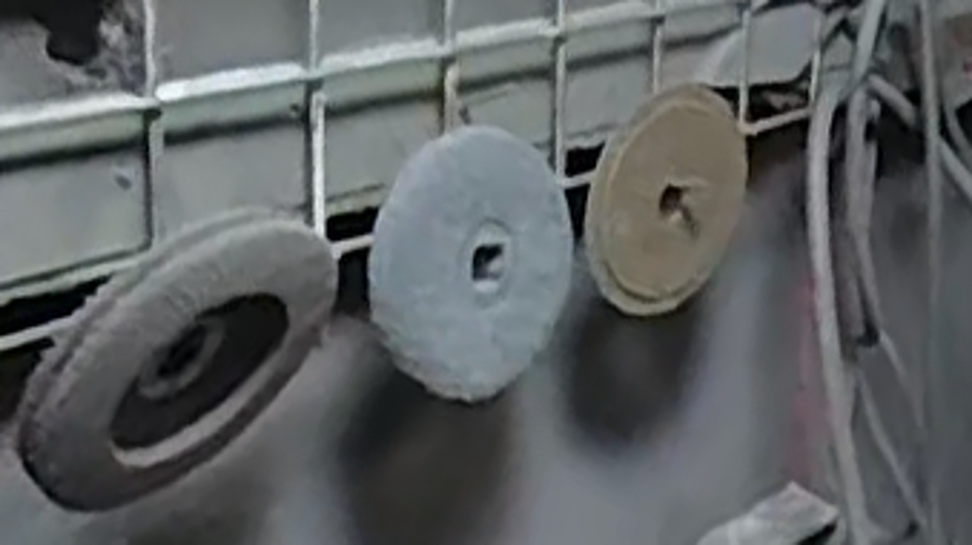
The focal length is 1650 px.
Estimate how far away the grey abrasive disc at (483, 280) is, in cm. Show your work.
Opposite edges: (470, 126), (470, 401)
Actual size ≈ 9.0 cm
Size in the image = 401 − 126 = 275 px
Depth = focal length × actual size / size in the image = 1650 × 9.0 / 275 = 54.0 cm
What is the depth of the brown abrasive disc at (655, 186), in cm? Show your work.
Opposite edges: (709, 89), (621, 312)
Actual size ≈ 9.2 cm
Size in the image = √((709 − 621)² + (312 − 89)²) = 240 px
Depth = focal length × actual size / size in the image = 1650 × 9.2 / 240 = 63.2 cm
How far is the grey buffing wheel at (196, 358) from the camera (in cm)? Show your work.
Opposite edges: (40, 490), (305, 225)
Actual size ≈ 10.2 cm
Size in the image = √((305 − 40)² + (490 − 225)²) = 375 px
Depth = focal length × actual size / size in the image = 1650 × 10.2 / 375 = 44.9 cm
